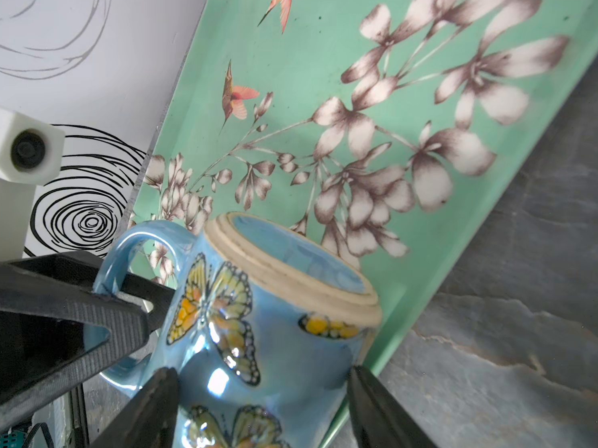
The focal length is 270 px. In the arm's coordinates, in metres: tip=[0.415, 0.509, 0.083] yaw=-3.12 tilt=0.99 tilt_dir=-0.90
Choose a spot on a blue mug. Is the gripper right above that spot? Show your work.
Blue mug: pixel (262, 342)
Where the gripper would land: (260, 380)
Gap right in the image ~ 0.004 m
Gap up in the image ~ 0.012 m
Image right, in the arm's axes = (cos(yaw), sin(yaw)) = (cos(-3.12), sin(-3.12)) = (-1.000, -0.022)
Image up, in the arm's axes = (-sin(yaw), cos(yaw)) = (0.022, -1.000)
Move = gap right * image right + gap up * image up = 0.004 * (-1.000, -0.022) + 0.012 * (0.022, -1.000) = (-0.004, -0.012) m
New position = tip + move = (0.415, 0.509) + (-0.004, -0.012) = (0.411, 0.497) m
Length of the move = sqrt((-0.004)**2 + (-0.012)**2) = 0.013 m
Lined up (within 0.02 m)? 0.013 < 0.02, so yes
